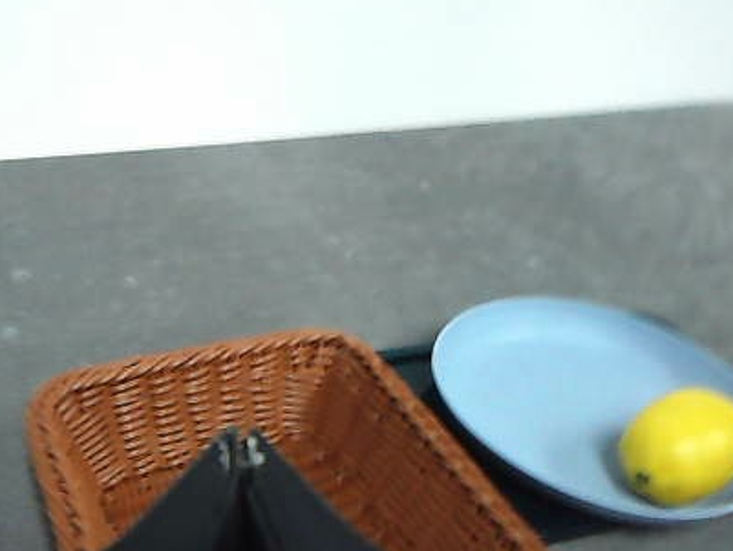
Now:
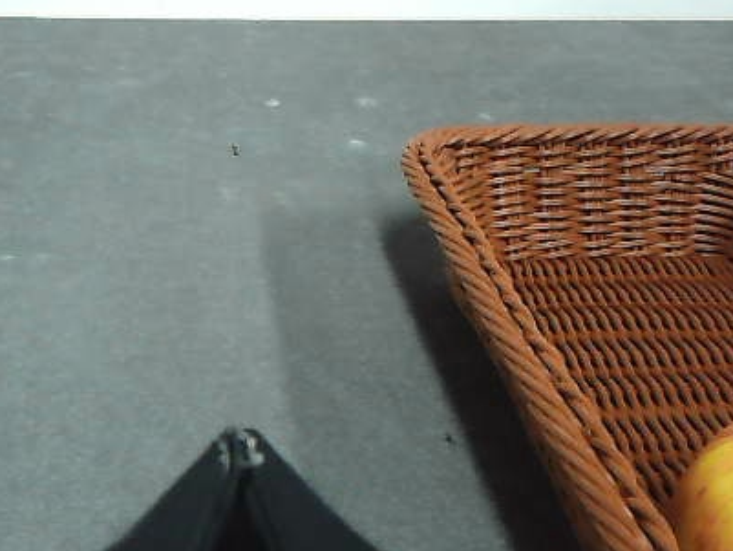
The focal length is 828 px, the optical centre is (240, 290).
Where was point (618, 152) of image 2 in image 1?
[217, 370]
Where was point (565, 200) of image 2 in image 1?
[180, 416]
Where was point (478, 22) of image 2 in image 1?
[128, 153]
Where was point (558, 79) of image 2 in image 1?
[195, 224]
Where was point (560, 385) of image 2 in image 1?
out of view
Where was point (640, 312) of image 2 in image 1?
hidden
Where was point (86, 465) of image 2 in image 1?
out of view
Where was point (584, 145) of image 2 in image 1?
[188, 369]
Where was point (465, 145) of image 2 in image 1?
[87, 388]
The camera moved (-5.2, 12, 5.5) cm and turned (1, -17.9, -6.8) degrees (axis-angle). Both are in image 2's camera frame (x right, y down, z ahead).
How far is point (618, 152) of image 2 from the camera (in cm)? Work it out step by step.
Same point in image 1: (217, 370)
Lens distortion: small
With the camera's turn undone = (217, 370) rotated by (-1, 17.9, 6.8) degrees = (471, 401)
Parallax in y = 401 - 152 = 249 px
Pixels from centre = 401 - 290 = 111 px
Depth = (focal length * move down - pixels from centre * move ahead) / parallax = (828 * 12 - 111 * 5.5) / 249 = (9936 - 610.5) / 249 = 9325.5 / 249 = 37.5 cm
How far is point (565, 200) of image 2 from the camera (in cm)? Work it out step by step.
Same point in image 1: (180, 416)
Lens distortion: small
With the camera's turn undone = (180, 416) rotated by (-1, 17.9, 6.8) degrees = (426, 442)
Parallax in y = 442 - 200 = 242 px
Pixels from centre = 442 - 290 = 152 px
Depth = (focal length * move down - pixels from centre * move ahead) / parallax = (828 * 12 - 152 * 5.5) / 242 = (9936 - 836) / 242 = 9100 / 242 = 37.6 cm
